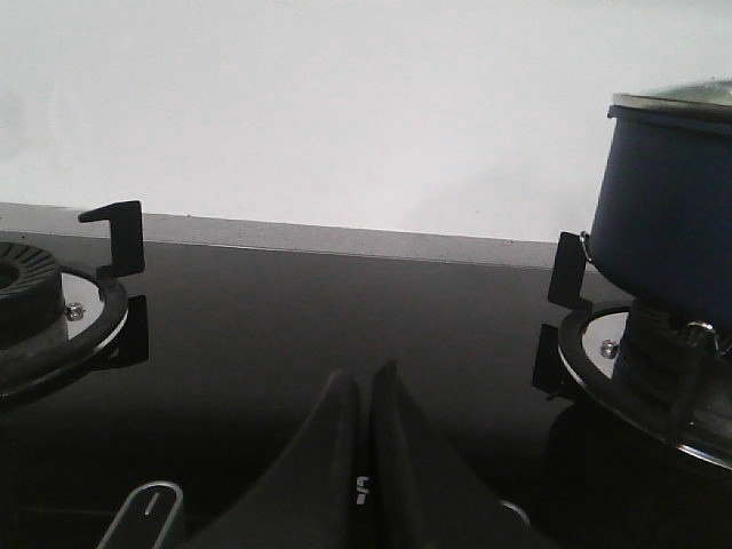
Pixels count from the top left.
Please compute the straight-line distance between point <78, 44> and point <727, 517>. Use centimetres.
It's about 55.8 centimetres.
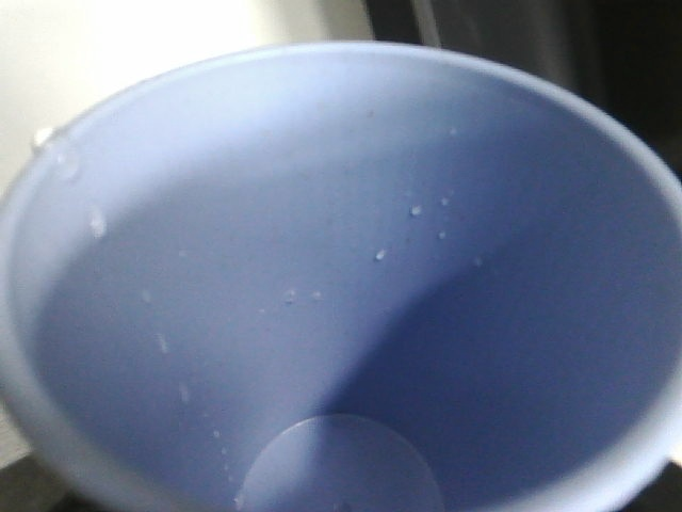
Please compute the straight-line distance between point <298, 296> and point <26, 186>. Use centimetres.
It's about 6.5 centimetres.
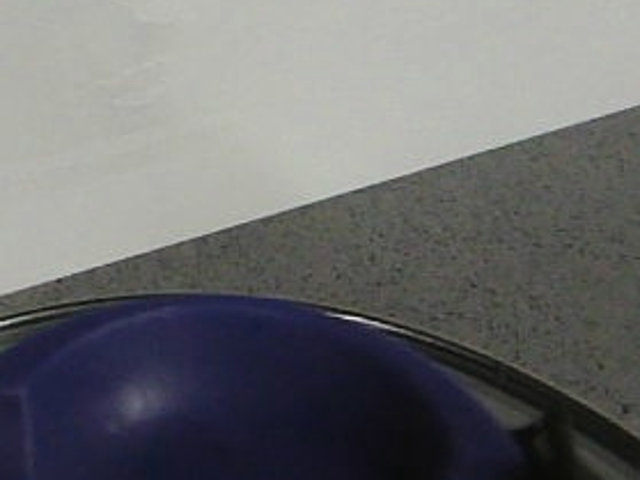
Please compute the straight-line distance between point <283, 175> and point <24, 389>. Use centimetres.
It's about 35.0 centimetres.
